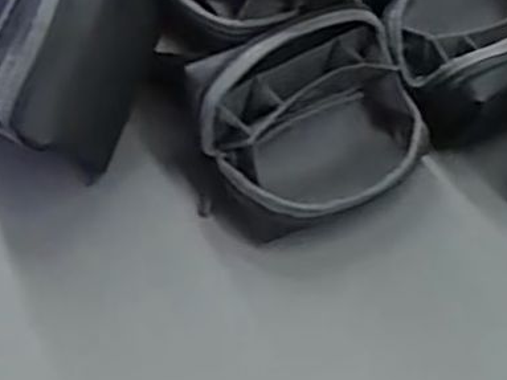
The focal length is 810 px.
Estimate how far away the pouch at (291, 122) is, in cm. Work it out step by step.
Opposite edges: (202, 159), (402, 80)
True span ≈ 16.2 cm
Span in the image = sqrt((402 - 202)^2 + (159 - 80)^2) = 215 px
Distance = focal length * true span / span in the image = 810 * 16.2 / 215 = 61.0 cm
